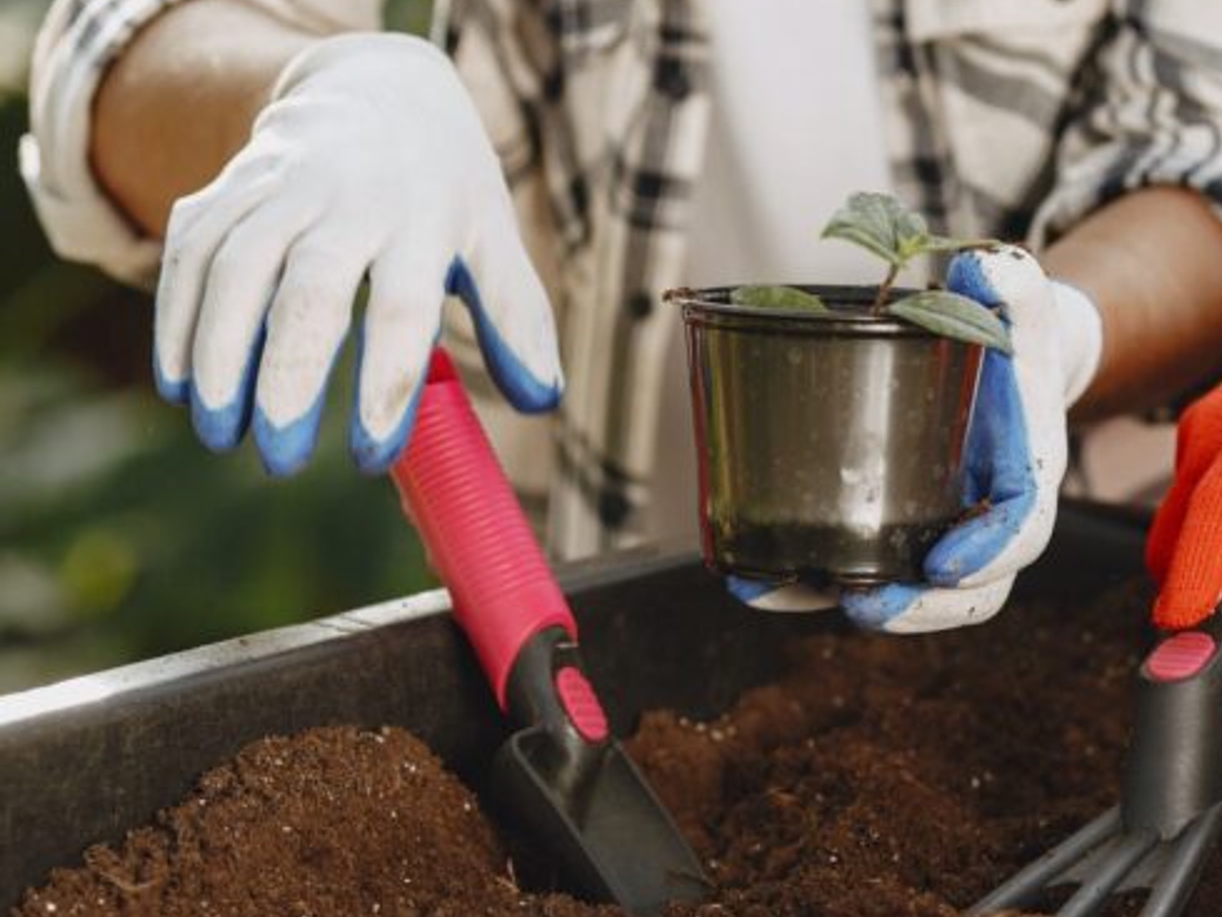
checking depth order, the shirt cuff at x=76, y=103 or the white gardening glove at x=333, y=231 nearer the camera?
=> the white gardening glove
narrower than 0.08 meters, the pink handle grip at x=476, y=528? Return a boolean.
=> true
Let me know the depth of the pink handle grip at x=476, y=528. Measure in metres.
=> 1.39 meters
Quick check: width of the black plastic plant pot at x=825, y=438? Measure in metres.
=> 0.12 meters
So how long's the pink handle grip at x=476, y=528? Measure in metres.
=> 0.13 meters
